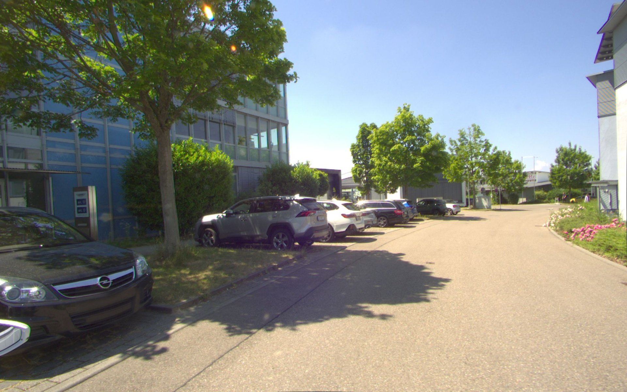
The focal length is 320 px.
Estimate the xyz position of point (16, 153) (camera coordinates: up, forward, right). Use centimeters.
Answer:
(185, 1263, -1171)

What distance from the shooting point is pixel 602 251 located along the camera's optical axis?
29.7 feet

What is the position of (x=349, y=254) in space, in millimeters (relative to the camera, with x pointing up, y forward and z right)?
(-1445, 9107, 1008)

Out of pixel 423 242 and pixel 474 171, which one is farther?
pixel 474 171

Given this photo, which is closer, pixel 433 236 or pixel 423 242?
pixel 423 242

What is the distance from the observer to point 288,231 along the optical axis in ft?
30.6

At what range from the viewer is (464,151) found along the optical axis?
128ft

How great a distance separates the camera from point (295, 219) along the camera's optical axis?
9.16 m

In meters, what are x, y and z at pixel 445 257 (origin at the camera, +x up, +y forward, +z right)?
(-1.45, 8.74, 3.59)

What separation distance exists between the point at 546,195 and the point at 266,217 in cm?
6502

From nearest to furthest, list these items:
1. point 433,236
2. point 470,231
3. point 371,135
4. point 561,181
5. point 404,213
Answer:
point 433,236, point 470,231, point 404,213, point 371,135, point 561,181

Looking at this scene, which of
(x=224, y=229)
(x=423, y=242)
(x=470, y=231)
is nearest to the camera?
(x=224, y=229)

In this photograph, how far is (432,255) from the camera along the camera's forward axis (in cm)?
901

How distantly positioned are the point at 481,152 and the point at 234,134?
29518 millimetres

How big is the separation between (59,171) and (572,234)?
1803 cm

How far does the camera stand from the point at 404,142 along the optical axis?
2468cm

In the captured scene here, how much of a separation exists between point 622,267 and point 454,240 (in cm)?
543

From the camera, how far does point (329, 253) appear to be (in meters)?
9.15

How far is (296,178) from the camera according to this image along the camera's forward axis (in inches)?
803

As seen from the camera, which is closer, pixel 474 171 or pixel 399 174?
pixel 399 174

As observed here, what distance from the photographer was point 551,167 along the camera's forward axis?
2139 inches

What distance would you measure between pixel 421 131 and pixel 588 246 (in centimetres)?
1582

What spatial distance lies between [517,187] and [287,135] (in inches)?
1971
